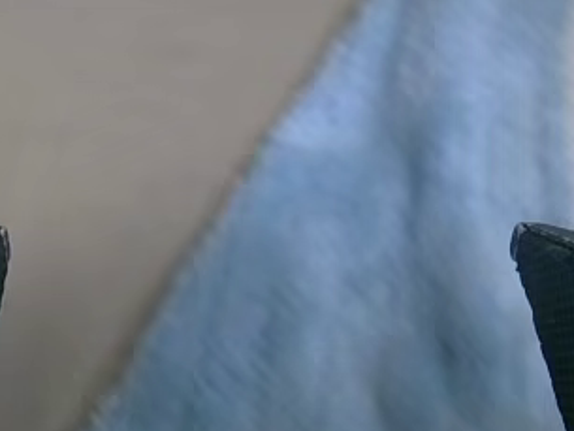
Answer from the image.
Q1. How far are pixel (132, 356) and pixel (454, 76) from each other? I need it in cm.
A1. 9.0 cm

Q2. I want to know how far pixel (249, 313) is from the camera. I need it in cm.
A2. 13.8 cm

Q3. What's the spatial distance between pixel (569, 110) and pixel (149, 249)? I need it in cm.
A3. 9.0 cm

